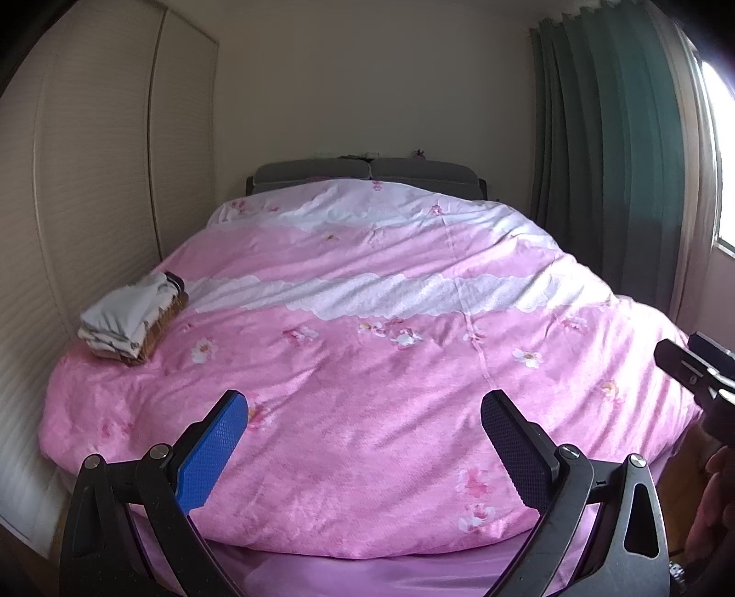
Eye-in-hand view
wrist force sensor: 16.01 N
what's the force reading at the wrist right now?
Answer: 16.01 N
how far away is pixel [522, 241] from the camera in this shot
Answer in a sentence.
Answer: The distance from the camera to pixel [522, 241] comes out to 79.7 centimeters.
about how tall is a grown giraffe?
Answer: a grown giraffe is usually around 4.5 to 5.5 metres tall.
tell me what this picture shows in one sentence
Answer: a black gripper with two fingers faces a bed with a pink and white floral cover, with a small folded pile of fabric on the left and a green curtain by the window on the right.
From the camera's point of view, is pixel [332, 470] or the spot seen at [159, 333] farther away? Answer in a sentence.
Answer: Of the spot seen at [159, 333] and pixel [332, 470], the more remote from the camera is the spot seen at [159, 333].
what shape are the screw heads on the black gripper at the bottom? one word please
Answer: round
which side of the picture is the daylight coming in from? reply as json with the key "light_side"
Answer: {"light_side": "right"}
